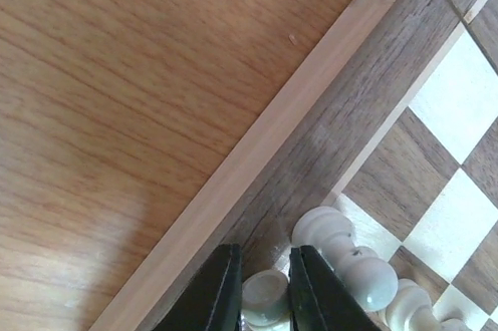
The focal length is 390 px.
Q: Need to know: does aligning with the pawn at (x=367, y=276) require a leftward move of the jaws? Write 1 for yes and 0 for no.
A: 0
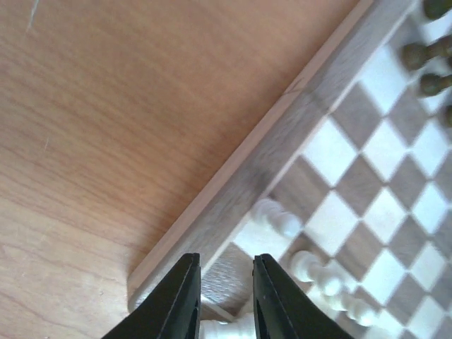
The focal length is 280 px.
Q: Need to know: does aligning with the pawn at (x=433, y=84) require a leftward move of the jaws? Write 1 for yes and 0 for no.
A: 0
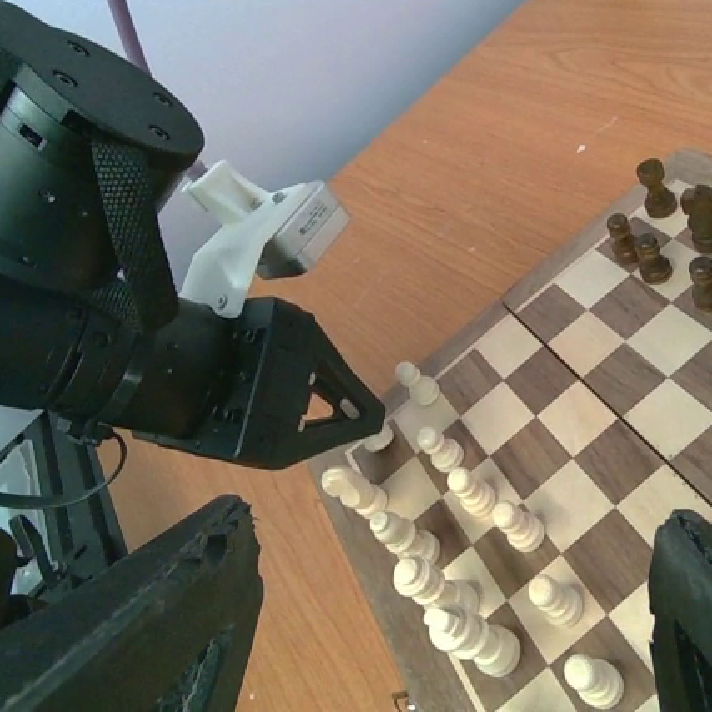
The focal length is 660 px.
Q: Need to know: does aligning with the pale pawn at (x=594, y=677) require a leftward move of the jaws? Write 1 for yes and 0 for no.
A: 0
